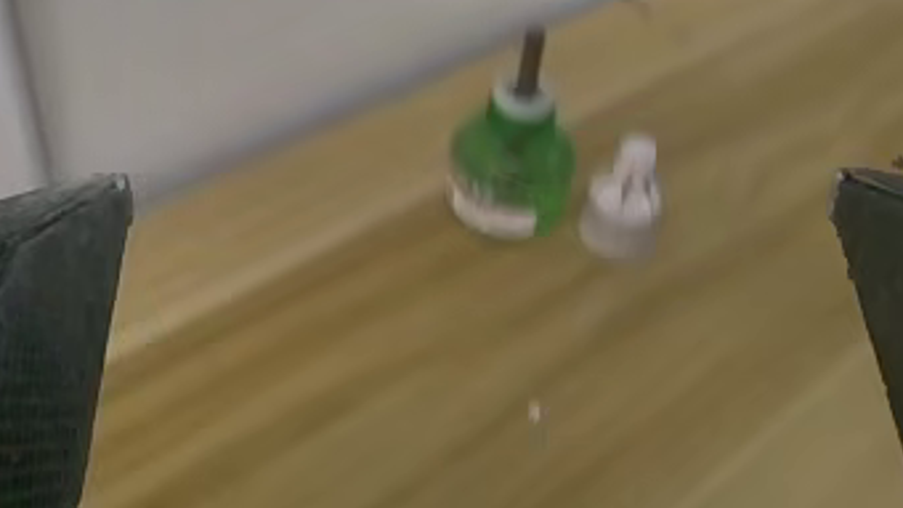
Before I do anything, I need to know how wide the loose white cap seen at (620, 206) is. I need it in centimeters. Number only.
2.5
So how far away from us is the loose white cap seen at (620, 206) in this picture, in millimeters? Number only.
368
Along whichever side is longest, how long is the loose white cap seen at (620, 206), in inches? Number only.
1.6
